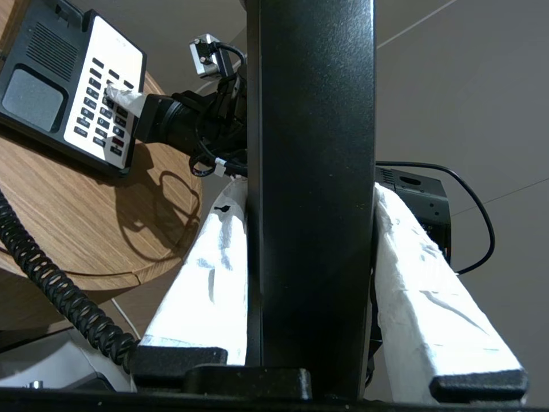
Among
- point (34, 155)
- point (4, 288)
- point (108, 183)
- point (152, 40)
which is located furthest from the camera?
point (152, 40)

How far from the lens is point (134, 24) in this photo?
712 mm

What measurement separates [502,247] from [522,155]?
0.222 meters

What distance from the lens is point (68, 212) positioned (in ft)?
1.252

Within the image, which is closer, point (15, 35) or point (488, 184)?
point (15, 35)

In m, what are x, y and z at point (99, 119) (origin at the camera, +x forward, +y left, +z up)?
(0.431, 0.204, 0.101)

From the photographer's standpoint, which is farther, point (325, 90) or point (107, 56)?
point (107, 56)

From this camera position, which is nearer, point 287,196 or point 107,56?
point 287,196

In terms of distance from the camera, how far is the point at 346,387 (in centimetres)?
11.9

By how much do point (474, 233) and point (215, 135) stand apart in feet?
2.323

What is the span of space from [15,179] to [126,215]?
12.5 cm

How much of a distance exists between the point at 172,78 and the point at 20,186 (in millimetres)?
623

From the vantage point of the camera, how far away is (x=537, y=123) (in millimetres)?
849

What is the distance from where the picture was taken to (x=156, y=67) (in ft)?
2.765

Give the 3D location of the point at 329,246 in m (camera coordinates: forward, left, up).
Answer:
(0.112, -0.017, -0.012)

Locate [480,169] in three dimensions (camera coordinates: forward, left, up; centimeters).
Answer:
(89.6, -50.7, 8.9)

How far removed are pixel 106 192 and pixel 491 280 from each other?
82.3 cm

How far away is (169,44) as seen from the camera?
79.6 cm

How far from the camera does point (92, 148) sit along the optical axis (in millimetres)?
409

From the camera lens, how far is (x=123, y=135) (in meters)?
0.456

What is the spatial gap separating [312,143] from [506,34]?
1080 mm

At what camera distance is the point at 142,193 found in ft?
1.597

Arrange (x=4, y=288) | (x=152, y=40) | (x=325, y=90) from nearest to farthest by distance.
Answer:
(x=325, y=90)
(x=4, y=288)
(x=152, y=40)
